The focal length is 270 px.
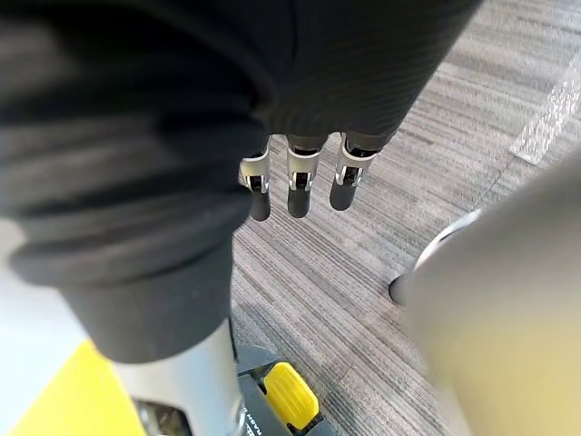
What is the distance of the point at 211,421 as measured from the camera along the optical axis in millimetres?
69

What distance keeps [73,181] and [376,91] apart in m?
0.07

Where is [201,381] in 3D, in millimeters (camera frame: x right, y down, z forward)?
(-19, 36, 65)

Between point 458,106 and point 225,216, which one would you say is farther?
point 458,106

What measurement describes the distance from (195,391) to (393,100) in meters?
0.09

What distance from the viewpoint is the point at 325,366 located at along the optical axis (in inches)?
22.04

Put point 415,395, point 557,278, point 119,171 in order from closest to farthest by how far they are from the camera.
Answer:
1. point 119,171
2. point 557,278
3. point 415,395

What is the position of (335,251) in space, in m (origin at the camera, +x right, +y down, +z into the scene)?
(0.117, 0.050, 0.604)

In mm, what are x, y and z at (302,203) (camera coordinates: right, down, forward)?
(14, -17, 186)

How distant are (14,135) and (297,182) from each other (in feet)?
0.45

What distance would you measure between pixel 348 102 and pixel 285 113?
0.02 meters

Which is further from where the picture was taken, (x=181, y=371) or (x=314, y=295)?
(x=314, y=295)

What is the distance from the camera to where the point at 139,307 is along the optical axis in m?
0.05

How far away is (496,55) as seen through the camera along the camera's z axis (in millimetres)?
549

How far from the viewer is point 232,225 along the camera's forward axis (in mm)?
61

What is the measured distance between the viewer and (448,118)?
0.56 metres

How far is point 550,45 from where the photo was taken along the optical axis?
1.665 ft

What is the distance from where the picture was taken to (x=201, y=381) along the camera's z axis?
6.5 cm

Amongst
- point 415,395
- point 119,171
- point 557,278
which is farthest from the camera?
point 415,395

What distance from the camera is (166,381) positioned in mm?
61

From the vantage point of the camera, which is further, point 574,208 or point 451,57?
point 451,57

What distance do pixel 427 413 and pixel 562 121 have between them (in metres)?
0.57

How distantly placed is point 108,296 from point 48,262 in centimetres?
1.1
